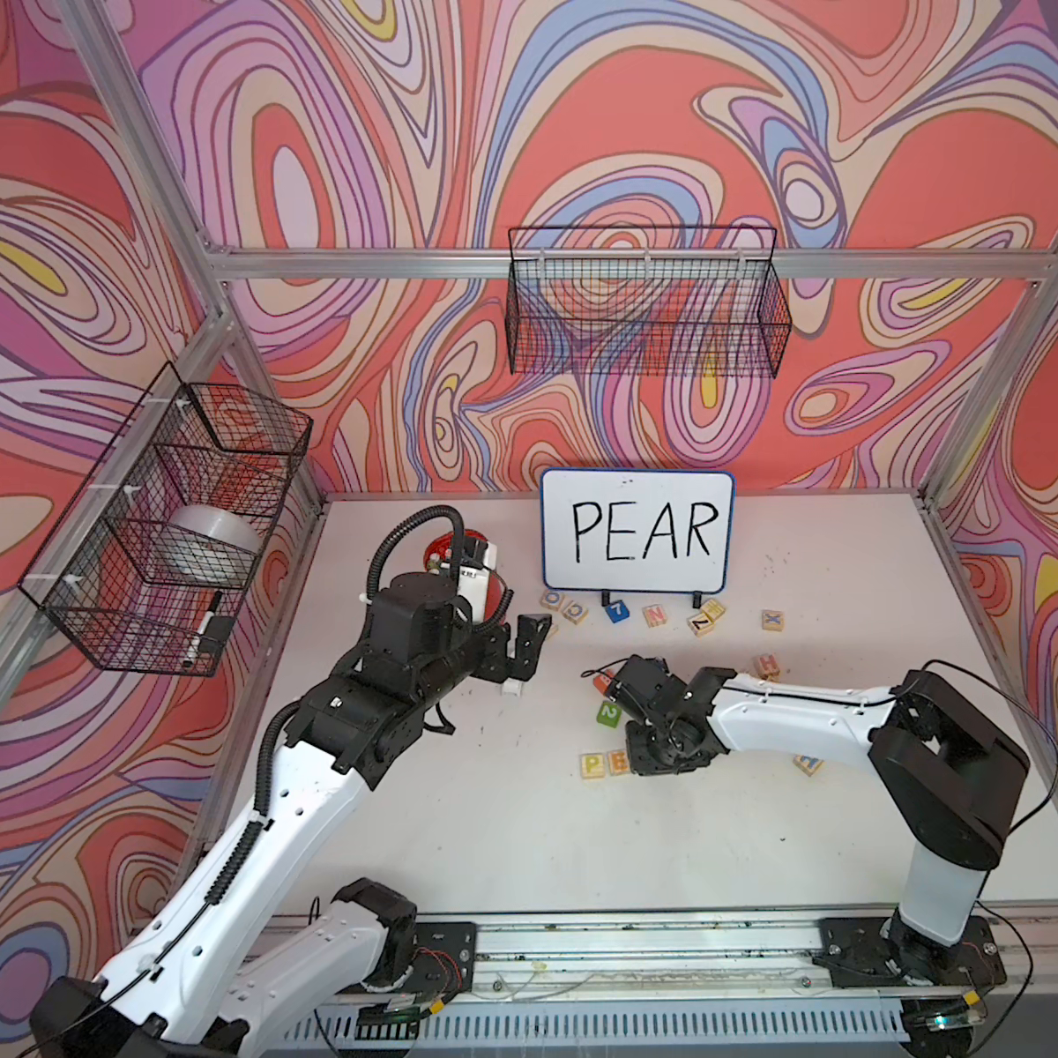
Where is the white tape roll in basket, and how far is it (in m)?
(201, 543), 0.708 m
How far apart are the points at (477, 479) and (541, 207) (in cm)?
50.6
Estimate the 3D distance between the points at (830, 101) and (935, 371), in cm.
47.1
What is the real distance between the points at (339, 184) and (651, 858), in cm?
96.4
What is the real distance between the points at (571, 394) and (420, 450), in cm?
30.4
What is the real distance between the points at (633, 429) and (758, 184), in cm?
43.1
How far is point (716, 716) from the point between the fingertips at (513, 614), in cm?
25.8
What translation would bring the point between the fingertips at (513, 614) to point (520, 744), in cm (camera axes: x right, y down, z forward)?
-1.2, 20.1, 17.5
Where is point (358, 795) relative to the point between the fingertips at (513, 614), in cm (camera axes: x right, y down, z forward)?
-8.4, 11.4, -25.8
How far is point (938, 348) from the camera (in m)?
1.043
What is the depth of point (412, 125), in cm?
80.6
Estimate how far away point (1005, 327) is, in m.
1.006
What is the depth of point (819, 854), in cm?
82.0
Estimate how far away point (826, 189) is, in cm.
86.8
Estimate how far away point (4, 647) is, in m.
0.585
